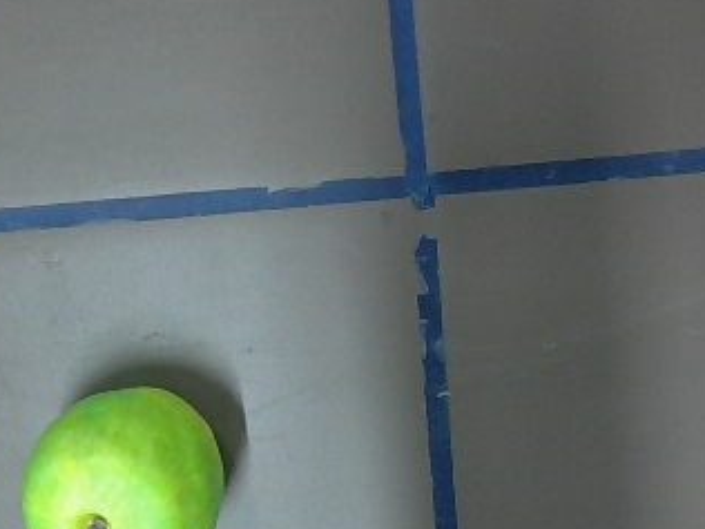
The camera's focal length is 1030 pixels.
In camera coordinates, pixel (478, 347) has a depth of 0.44 m.
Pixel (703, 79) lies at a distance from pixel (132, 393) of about 0.26 m.
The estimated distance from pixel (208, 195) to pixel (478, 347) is 0.13 m.
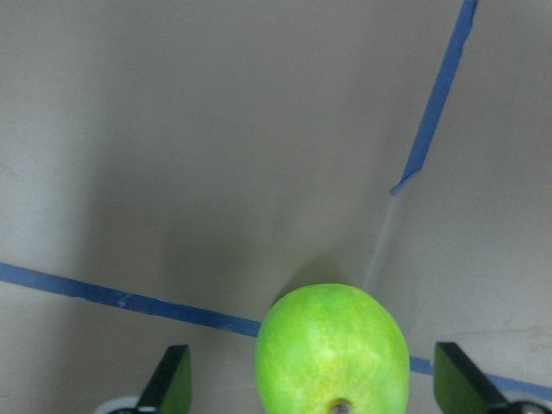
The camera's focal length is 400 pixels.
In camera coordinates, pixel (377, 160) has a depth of 0.23 m.
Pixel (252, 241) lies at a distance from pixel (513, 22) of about 0.19 m.
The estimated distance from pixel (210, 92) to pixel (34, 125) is 0.09 m.
